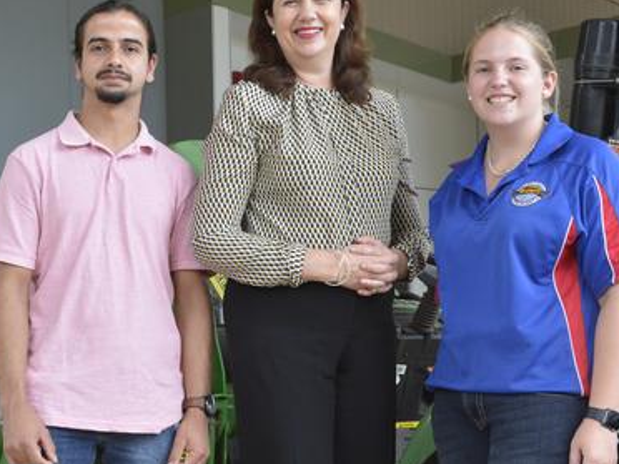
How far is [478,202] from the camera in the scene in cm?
225

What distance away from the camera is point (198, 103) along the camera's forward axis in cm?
1059

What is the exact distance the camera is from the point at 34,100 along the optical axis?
9.82 metres

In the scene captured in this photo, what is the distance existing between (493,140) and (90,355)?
869 mm

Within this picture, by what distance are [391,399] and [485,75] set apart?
654mm

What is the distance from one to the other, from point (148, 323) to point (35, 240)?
276 mm

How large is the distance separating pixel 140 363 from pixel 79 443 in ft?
0.63

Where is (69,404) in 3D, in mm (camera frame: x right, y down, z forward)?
(-460, 331, 2318)

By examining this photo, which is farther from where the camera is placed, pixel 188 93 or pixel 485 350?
pixel 188 93

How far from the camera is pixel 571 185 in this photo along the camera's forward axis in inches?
83.1

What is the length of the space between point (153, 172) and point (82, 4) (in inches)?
319

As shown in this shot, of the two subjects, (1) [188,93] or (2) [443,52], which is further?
(2) [443,52]

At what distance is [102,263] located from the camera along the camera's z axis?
7.76ft

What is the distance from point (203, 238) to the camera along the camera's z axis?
7.48ft

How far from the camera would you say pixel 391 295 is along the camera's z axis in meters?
2.42

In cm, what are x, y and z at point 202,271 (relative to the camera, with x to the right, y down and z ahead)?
(-22, 8, 250)

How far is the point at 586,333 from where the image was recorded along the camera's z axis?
2.11 metres

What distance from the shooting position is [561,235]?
2087mm

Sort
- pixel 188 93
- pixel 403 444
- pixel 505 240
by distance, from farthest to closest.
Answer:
pixel 188 93 → pixel 403 444 → pixel 505 240

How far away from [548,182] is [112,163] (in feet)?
2.84

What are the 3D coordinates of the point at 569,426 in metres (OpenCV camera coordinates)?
(0.43, 0.33, 2.06)

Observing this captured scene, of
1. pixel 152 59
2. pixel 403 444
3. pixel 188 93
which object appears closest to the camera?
pixel 152 59
